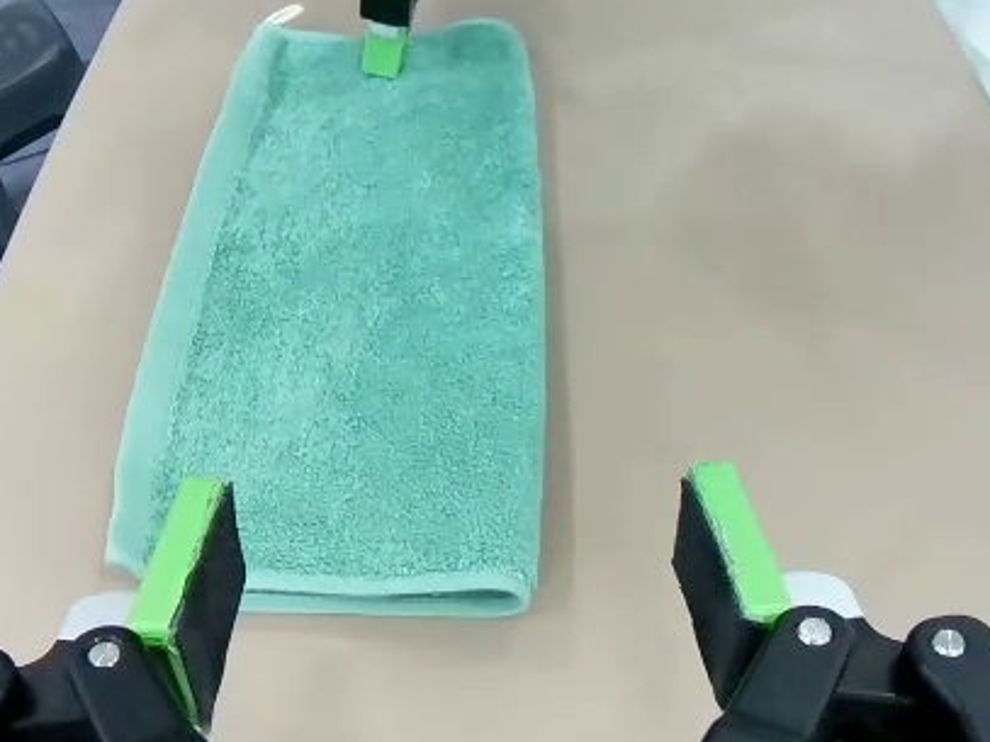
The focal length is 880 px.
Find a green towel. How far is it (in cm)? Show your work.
Pixel: (344, 361)
Opposite edges: (156, 307), (542, 322)
Size in pixels = √((542 − 156)² + (322 − 307)²) = 386 px
Actual size ≈ 18.4 cm
Distance from the camera = focal length × actual size / size in pixels = 880 × 18.4 / 386 = 41.9 cm
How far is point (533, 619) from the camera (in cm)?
32.3
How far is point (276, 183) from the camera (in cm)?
46.5
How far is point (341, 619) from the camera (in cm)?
32.5
